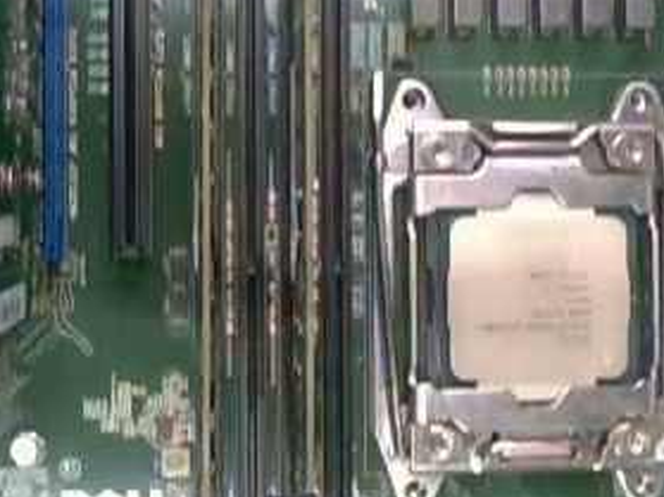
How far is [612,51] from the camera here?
23.3 centimetres

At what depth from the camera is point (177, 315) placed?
0.23 m

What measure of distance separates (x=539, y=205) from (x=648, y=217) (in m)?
0.03

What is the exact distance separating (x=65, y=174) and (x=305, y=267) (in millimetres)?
61

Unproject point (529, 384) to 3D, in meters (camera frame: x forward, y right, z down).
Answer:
(0.229, 0.046, 0.032)

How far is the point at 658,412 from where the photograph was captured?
9.25 inches

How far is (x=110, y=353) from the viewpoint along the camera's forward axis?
0.735ft

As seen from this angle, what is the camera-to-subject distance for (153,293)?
0.736 ft

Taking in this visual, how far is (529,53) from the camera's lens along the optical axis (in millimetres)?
231

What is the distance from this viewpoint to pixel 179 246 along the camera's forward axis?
22.4 centimetres

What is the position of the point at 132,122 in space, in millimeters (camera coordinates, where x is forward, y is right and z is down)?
(216, -47, -29)

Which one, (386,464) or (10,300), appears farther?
(386,464)

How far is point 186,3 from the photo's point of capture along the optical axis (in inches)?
8.72

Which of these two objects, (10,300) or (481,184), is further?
(481,184)

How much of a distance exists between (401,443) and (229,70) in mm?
98

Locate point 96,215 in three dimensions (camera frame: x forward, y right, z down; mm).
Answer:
(222, -56, -8)

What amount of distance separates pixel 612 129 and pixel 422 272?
5.7 centimetres

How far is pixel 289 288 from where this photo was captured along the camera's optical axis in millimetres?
226

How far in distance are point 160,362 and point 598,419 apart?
0.344 ft

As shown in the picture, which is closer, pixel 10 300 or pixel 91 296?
pixel 10 300
